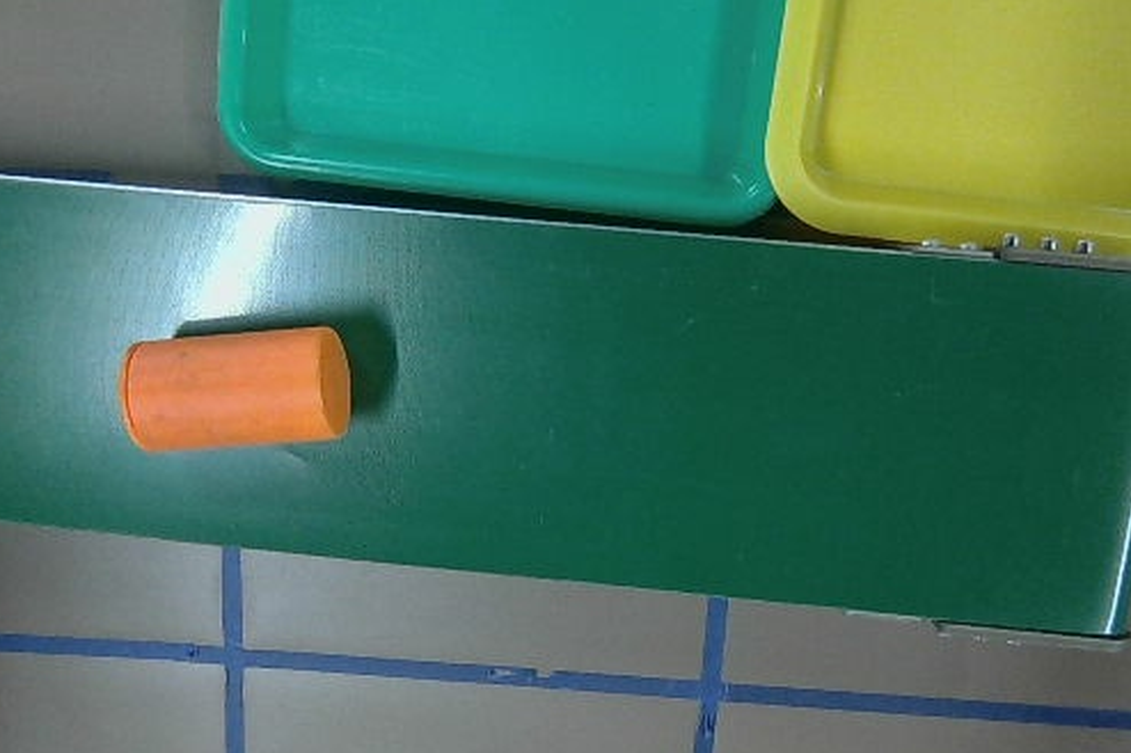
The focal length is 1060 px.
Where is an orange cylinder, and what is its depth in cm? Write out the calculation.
Position in the image: (271, 385)
Opposite edges: (122, 399), (348, 381)
Apparent span = √((348 − 122)² + (399 − 381)²) = 227 px
True span ≈ 8.9 cm
Distance = focal length × true span / apparent span = 1060 × 8.9 / 227 = 41.6 cm
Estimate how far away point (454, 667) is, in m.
0.543
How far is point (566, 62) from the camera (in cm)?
47.7
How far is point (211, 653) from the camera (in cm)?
55.2
